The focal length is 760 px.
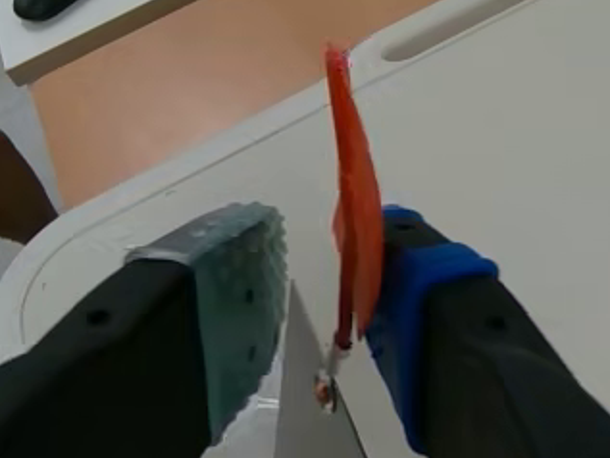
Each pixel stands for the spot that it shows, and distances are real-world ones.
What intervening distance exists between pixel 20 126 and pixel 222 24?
52.88 inches

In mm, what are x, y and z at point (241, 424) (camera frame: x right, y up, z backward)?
(-22, -71, -279)

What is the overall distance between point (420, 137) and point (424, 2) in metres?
0.44

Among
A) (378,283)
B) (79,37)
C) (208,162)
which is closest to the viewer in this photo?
(378,283)

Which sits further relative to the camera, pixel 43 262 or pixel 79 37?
pixel 79 37

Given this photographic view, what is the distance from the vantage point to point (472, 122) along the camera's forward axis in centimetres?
32.9

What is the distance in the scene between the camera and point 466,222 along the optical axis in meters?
0.30

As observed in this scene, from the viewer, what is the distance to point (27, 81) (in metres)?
0.85

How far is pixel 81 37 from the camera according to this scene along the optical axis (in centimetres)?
83.9

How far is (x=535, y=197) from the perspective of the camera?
298 mm

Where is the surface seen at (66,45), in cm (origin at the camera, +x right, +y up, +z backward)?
(-25.4, 19.8, -83.9)

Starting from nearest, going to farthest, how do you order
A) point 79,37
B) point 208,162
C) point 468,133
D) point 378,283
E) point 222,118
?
point 378,283, point 468,133, point 208,162, point 222,118, point 79,37

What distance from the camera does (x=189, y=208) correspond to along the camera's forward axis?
1.131 ft

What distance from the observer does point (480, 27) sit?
1.182 feet

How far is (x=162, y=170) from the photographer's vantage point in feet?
1.19

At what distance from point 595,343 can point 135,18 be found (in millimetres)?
706

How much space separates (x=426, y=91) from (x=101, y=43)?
59.1cm

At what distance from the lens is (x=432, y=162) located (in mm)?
322

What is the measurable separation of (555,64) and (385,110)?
0.08 m

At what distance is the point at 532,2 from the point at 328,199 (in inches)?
5.74

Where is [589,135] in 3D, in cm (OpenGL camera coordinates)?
(12.0, 4.0, -30.7)

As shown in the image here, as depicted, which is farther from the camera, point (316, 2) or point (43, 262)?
point (316, 2)

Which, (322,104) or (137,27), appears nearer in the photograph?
(322,104)
